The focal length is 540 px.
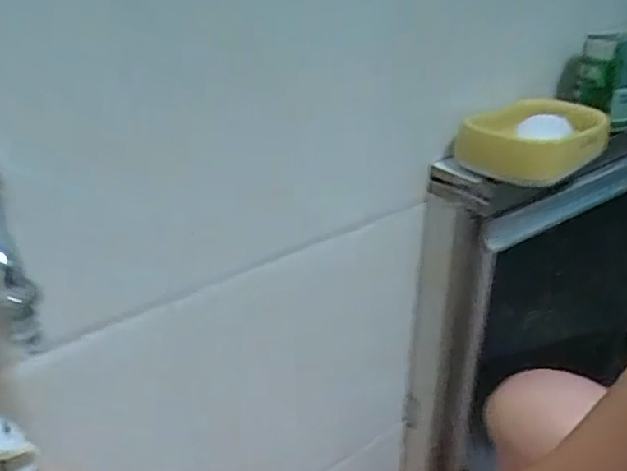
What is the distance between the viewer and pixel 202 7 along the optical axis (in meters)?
0.195

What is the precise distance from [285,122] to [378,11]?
0.101 m

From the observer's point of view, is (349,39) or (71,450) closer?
(349,39)

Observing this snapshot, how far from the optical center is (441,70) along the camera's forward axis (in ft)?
1.235

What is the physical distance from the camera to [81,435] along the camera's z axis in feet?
1.352

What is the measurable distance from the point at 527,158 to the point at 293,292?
223mm

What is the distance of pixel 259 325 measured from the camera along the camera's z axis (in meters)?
0.453

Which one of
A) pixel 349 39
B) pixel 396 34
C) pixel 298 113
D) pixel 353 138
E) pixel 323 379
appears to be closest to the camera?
pixel 349 39

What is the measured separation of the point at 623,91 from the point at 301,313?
395 millimetres

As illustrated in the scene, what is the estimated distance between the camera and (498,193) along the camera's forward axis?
46.3 cm

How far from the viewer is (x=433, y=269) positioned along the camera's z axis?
1.938ft

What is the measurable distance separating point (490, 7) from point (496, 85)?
10.0cm

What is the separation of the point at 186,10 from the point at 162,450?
1.257ft

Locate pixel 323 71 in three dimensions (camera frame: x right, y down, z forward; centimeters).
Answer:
(0.5, -8.5, 28.1)

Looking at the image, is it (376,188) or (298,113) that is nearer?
(298,113)

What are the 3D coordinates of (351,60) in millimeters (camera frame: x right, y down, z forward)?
(20, -92, 284)

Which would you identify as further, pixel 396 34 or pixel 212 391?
pixel 212 391

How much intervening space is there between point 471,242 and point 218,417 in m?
0.279

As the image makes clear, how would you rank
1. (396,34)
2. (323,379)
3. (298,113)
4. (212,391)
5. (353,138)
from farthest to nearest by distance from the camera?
1. (323,379)
2. (212,391)
3. (353,138)
4. (298,113)
5. (396,34)

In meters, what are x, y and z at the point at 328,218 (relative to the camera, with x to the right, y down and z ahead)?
(0.013, -0.016, 0.489)

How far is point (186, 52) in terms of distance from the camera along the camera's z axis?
246 mm

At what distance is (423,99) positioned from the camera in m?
0.393

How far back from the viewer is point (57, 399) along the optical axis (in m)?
0.384
